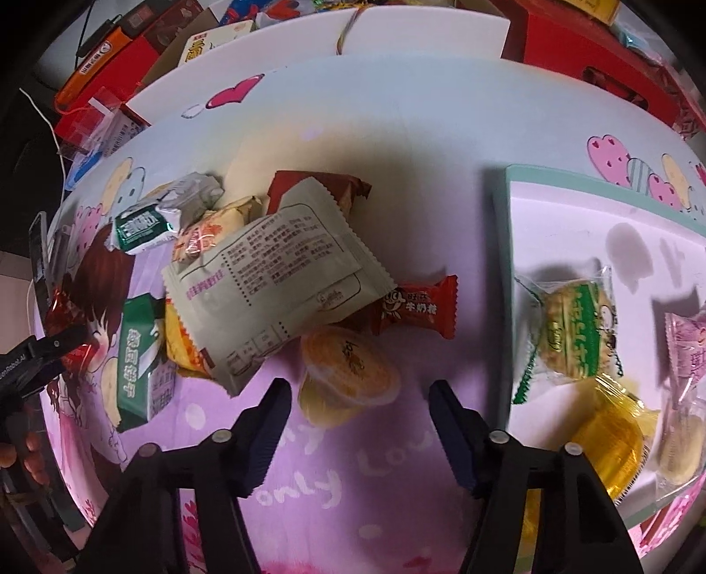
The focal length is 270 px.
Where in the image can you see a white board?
(423, 35)

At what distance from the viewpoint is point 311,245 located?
0.335ft

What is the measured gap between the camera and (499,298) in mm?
123

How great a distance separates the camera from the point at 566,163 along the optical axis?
0.398 ft

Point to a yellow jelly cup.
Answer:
[613,436]

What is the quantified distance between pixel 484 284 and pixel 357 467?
0.377ft

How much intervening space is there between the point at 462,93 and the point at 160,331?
24.6 centimetres

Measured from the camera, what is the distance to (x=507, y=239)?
0.348 feet

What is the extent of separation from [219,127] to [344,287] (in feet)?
0.581

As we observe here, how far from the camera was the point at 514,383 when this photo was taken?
10.5cm

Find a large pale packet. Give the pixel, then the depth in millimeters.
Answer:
[282,282], 98 millimeters

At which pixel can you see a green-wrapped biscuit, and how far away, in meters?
(578, 335), 0.094 meters

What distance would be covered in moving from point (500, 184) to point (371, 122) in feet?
0.291

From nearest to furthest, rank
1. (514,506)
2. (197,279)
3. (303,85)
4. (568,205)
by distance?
(514,506) → (197,279) → (568,205) → (303,85)

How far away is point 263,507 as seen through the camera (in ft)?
0.431

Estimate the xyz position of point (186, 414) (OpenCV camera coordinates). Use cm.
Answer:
(-11.1, 6.7, 14.2)

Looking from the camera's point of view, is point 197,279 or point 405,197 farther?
point 405,197

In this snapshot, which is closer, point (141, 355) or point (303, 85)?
point (141, 355)

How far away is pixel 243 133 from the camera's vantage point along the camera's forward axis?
15.3 centimetres

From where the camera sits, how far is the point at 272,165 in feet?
0.480

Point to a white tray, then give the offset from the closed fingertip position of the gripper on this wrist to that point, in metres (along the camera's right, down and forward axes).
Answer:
(573,212), offset (0.129, -0.096, -0.013)

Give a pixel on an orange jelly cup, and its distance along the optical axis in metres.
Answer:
(347, 375), 0.104 metres

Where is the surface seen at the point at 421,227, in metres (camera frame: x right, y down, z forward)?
(0.033, -0.043, 0.132)
